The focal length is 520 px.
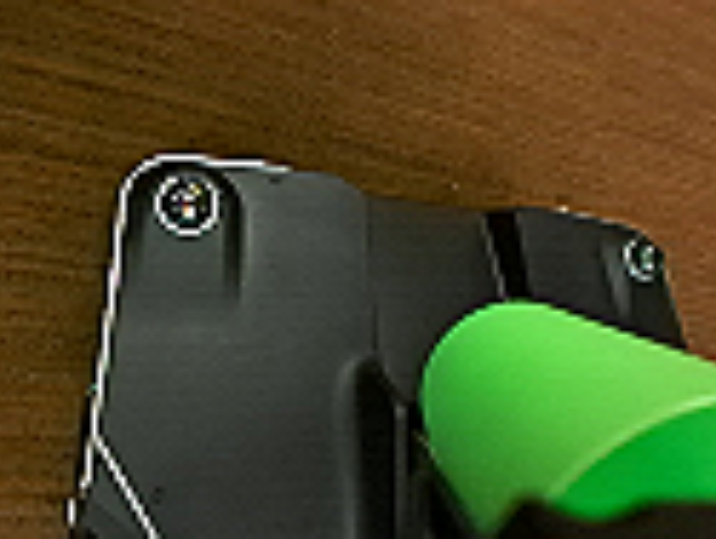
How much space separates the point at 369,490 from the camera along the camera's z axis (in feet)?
1.362

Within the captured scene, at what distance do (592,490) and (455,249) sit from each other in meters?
0.468

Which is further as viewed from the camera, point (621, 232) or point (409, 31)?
point (409, 31)

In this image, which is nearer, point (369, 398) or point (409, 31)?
point (369, 398)

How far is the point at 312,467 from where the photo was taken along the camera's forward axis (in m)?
0.417

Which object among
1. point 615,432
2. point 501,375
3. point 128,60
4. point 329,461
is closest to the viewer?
point 615,432

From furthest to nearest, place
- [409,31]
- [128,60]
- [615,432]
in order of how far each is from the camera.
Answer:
1. [409,31]
2. [128,60]
3. [615,432]

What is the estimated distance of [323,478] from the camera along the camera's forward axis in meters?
0.416

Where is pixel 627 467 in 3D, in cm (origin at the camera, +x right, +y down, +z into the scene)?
(8.7, 6.4, 16.7)

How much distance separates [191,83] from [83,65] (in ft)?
0.374

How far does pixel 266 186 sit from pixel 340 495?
0.281 meters

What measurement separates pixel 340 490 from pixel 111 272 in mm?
255

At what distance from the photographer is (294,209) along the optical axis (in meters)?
0.497

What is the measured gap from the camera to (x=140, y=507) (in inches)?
14.63

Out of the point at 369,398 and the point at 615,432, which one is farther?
the point at 369,398

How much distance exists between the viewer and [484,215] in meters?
0.660

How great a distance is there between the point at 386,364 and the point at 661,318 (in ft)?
1.260

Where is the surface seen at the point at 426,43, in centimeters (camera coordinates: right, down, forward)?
(11.5, -37.8, 86.7)

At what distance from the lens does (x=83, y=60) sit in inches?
22.85

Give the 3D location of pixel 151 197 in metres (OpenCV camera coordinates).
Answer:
(-0.179, -0.062, 0.453)

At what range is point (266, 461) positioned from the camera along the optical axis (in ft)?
1.342

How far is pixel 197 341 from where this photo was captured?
0.424 meters
